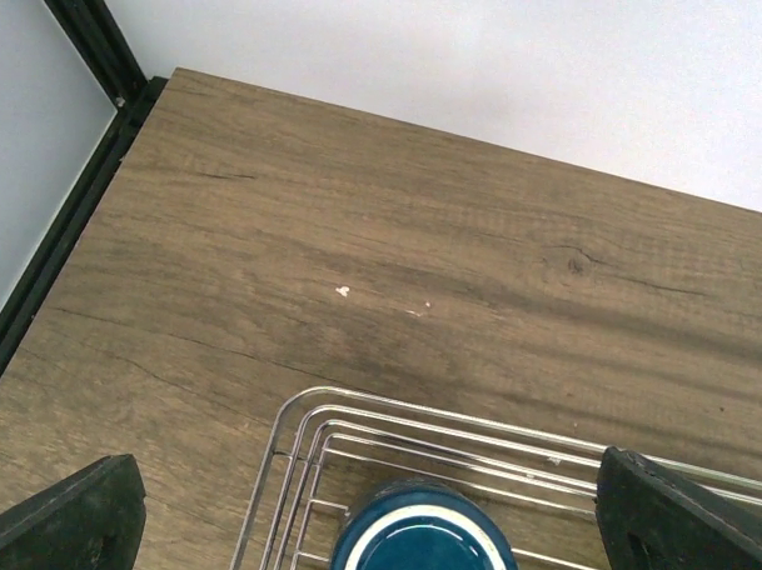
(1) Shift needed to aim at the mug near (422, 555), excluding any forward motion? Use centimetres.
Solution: 2.3 centimeters to the right and 11.1 centimeters down should do it.
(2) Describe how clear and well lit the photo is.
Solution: The photo is fairly sharp and evenly lit.
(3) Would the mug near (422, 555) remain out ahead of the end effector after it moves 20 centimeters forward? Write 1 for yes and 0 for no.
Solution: 0
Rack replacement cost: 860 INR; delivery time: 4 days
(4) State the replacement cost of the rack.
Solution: 860 INR
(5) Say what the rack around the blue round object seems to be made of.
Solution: It seems to be made of shiny metal wire.
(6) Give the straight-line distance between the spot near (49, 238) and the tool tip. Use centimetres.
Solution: My estimate: 44.3 centimeters.
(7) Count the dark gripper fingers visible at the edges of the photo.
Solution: Two gripper fingers
